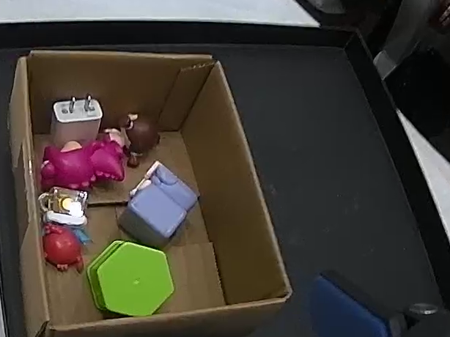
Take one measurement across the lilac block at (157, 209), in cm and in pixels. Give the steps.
Real size ≈ 4.5 cm
Edge pixels: (133, 189), (181, 228)
Size in the image = sqrt((181 - 133)^2 + (228 - 189)^2) = 62 px
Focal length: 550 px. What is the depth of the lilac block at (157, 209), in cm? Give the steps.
Distance from the camera = focal length * real size / size in the image = 550 * 4.5 / 62 = 39.9 cm
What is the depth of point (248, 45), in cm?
59.0
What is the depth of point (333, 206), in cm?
50.6
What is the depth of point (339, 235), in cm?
48.9
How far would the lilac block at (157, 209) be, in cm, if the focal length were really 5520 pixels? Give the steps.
Distance from the camera = focal length * real size / size in the image = 5520 * 4.5 / 62 = 400.6 cm
